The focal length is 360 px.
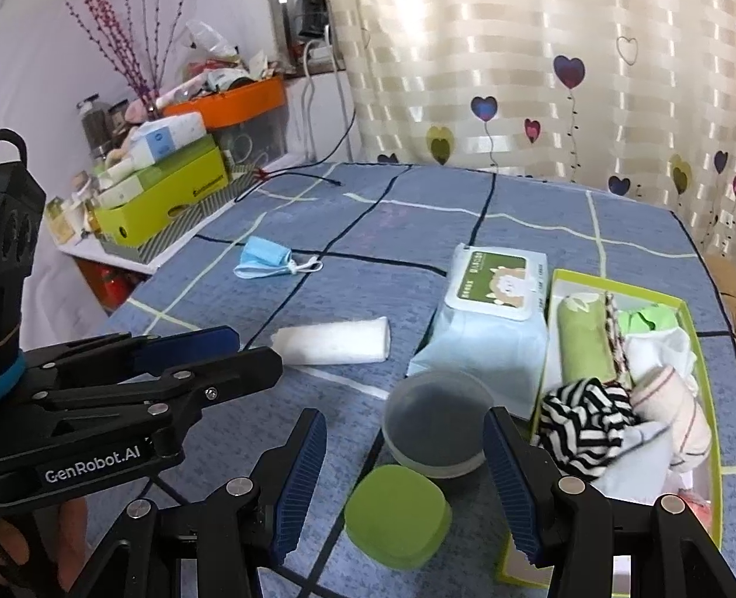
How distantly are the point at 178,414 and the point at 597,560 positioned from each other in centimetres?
11.9

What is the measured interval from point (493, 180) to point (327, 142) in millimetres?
442

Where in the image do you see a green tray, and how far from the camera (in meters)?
[701, 370], 0.201 meters

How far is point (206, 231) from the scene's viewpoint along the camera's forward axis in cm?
55.9

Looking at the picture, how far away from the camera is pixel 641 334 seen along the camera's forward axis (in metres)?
0.230

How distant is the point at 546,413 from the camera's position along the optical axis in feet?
0.659

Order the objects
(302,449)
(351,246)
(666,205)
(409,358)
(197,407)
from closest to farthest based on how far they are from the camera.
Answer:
(302,449), (197,407), (409,358), (351,246), (666,205)

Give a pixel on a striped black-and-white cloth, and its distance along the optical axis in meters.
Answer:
[587,420], 0.175 meters

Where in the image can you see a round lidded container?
[437, 423]

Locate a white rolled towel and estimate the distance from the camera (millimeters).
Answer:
(334, 341), 301 millimeters

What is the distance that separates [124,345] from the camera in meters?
0.153

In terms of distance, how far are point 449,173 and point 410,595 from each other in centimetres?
60.0

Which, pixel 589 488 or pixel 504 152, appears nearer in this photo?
pixel 589 488

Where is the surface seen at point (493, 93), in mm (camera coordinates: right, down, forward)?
(205, -357, 518)

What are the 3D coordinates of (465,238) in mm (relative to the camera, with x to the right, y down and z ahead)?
(121, -77, 434)

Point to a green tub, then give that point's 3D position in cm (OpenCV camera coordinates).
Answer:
(398, 516), at (1.3, 10.8, 15.5)

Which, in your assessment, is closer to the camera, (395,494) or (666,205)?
(395,494)

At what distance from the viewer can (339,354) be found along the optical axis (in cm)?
29.9

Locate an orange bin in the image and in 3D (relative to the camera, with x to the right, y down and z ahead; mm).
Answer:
(228, 101), at (-298, -413, 632)

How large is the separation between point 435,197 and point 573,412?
41.2cm

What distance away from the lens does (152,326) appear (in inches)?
15.61

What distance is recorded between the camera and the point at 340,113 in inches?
29.80

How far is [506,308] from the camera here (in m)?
0.233
